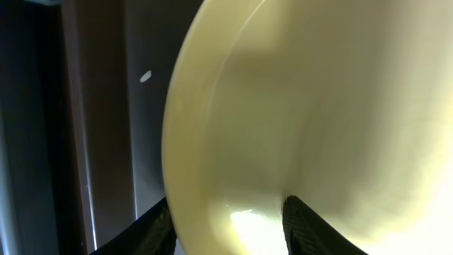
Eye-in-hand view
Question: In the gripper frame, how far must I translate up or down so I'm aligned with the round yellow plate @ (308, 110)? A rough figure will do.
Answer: Up: 4cm

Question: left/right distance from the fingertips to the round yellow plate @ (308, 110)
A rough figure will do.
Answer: Right: 3cm

